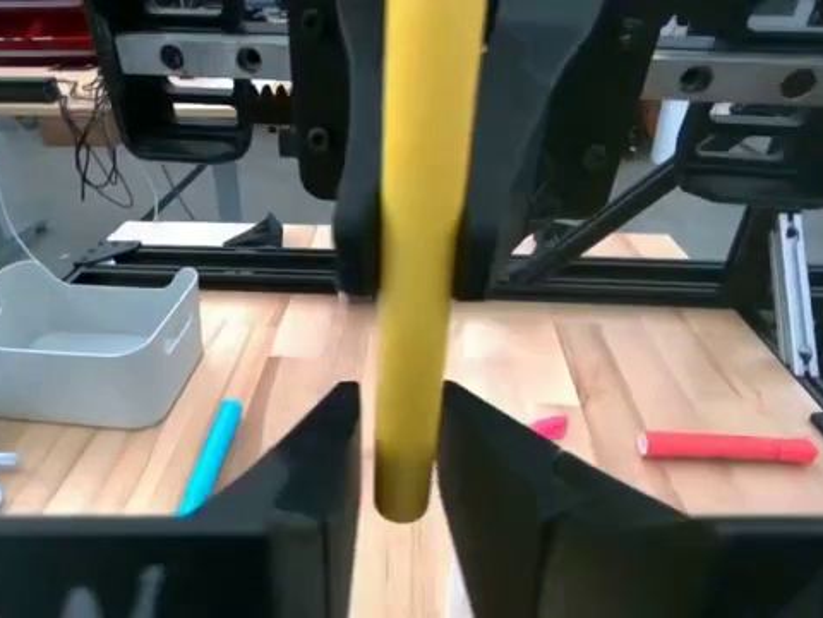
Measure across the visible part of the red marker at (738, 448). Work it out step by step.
Real size ≈ 12.5 cm
Endpoints: (638, 443), (816, 452)
Size in pixels = √((816 − 638)² + (452 − 443)²) = 178 px
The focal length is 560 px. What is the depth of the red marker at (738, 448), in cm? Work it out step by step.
Depth = focal length × real size / size in pixels = 560 × 12.5 / 178 = 39.3 cm
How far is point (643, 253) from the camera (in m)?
0.699
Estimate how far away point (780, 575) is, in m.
0.036
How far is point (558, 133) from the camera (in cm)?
12.0
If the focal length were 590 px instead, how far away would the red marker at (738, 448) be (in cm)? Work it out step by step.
Depth = focal length × real size / size in pixels = 590 × 12.5 / 178 = 41.4 cm
